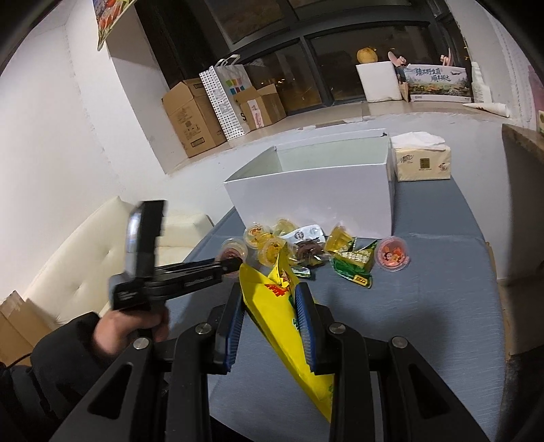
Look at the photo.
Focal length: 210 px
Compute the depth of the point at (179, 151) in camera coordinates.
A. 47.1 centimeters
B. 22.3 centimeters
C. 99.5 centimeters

C. 99.5 centimeters

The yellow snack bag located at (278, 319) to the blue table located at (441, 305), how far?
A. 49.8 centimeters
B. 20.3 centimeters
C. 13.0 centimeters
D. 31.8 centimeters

B. 20.3 centimeters

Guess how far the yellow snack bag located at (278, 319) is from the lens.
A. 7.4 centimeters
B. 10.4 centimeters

B. 10.4 centimeters

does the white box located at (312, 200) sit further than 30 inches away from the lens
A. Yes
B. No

B. No

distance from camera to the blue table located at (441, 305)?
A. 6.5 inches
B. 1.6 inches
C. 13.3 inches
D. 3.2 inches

A. 6.5 inches

